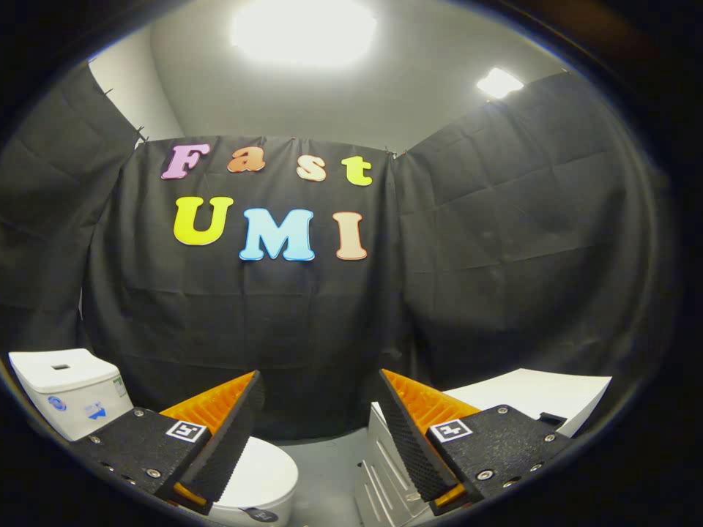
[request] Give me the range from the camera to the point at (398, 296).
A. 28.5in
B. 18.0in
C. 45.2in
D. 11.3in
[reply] C
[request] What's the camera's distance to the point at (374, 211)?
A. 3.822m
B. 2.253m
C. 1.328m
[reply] C
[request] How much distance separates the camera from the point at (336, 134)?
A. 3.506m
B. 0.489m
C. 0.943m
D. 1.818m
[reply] D
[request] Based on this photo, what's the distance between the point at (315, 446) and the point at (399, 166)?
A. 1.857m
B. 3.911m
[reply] A
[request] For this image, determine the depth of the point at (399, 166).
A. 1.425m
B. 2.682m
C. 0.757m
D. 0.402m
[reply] A
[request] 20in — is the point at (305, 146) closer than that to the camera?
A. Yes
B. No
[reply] B
